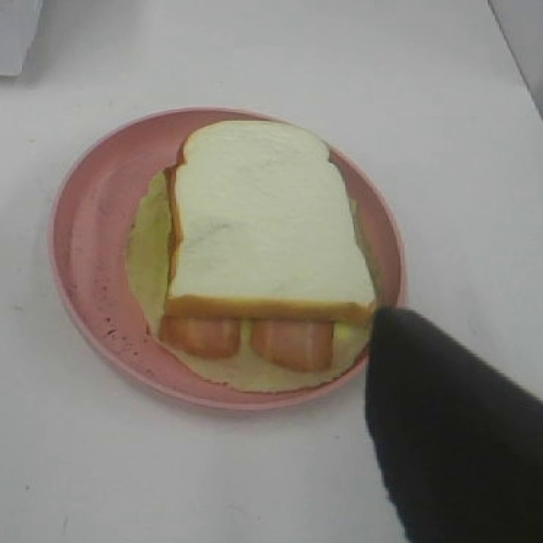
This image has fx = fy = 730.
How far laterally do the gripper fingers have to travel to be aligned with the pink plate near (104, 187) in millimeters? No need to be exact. left 32 millimeters
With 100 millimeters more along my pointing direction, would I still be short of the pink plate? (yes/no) yes
